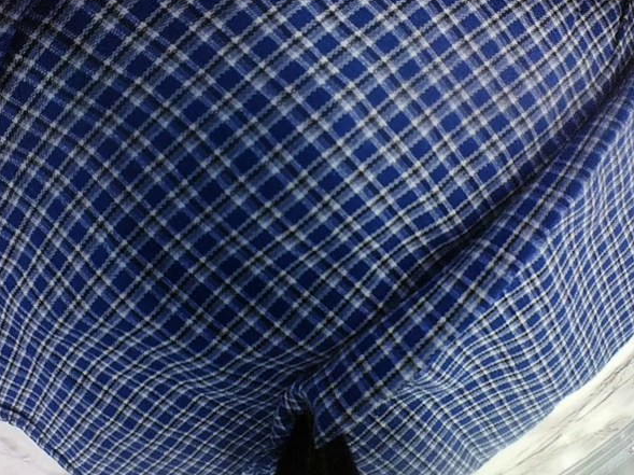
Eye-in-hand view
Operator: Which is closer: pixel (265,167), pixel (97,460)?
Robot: pixel (265,167)
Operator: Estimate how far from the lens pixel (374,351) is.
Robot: 8.3cm
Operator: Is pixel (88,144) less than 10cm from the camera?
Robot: yes
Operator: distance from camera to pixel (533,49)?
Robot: 6.8cm
